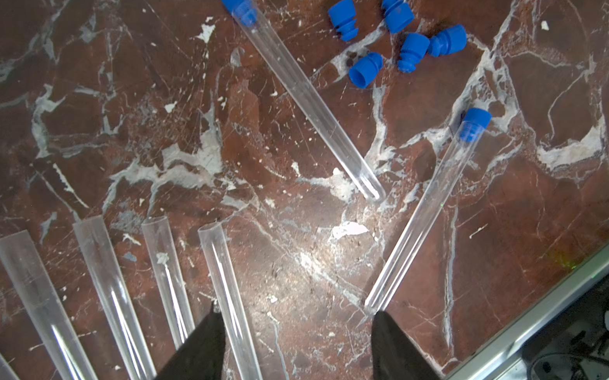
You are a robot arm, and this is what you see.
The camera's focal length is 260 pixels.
Query: Range to the blue stopper at (x=239, y=0)? Roughly is fine. Spell it out.
Result: Six inches
Query: Camera-to-surface at (x=225, y=378) range? Roughly is fine. Spell it out.
Result: Eight inches
Query: What is the true 3D distance from the blue stopper at (x=239, y=0) to the surface at (x=338, y=202)? Roughly is fine. Spell it out.
Result: Five inches
